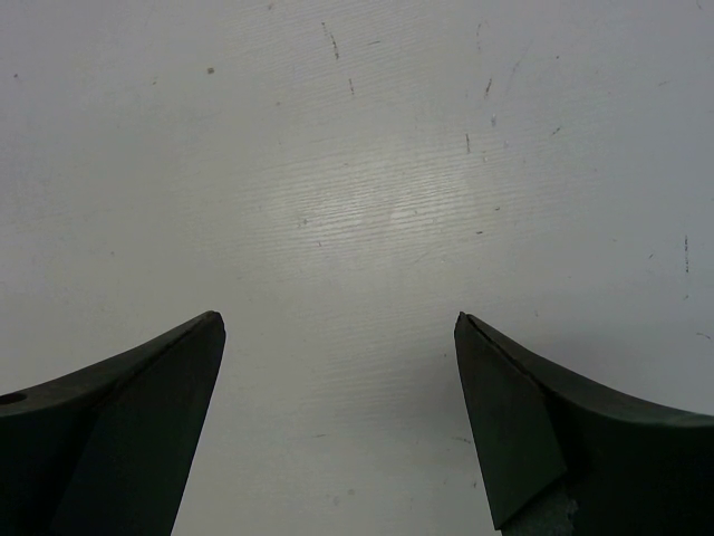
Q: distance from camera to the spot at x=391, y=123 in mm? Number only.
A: 343
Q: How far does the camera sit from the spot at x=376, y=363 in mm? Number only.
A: 352
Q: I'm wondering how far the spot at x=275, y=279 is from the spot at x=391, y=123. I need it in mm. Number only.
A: 158
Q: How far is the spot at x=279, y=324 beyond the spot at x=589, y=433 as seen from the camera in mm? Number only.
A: 303
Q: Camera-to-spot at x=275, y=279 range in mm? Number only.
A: 368
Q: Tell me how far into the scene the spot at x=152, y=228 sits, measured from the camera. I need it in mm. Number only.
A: 390
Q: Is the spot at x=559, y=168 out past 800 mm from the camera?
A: No.
